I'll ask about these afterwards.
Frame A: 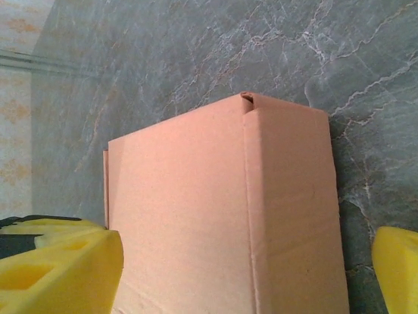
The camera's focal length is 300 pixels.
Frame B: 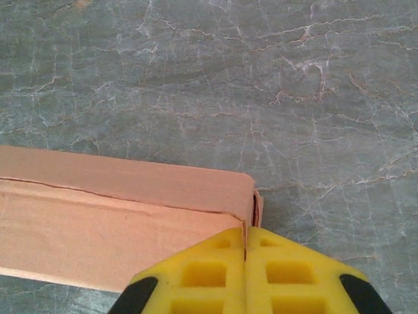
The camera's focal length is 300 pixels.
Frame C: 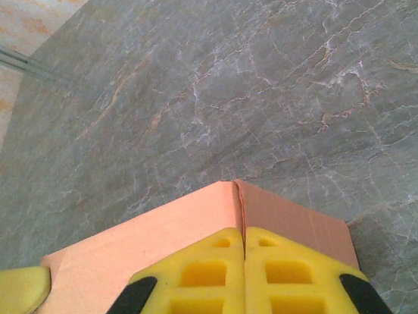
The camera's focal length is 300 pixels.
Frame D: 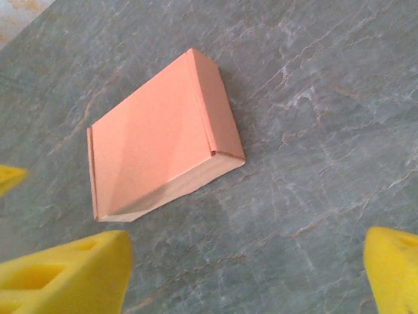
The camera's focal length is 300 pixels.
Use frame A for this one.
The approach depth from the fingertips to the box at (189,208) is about 2.1 cm.
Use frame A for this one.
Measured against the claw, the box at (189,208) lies left.
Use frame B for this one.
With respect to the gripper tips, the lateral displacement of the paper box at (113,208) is 4.4 cm to the left.
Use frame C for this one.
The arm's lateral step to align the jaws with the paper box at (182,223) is 2.5 cm to the left.
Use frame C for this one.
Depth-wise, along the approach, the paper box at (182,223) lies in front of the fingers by 1.7 cm.
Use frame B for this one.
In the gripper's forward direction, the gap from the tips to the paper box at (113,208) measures 0.8 cm.
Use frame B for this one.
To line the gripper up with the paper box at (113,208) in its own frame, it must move 0.6 cm up.
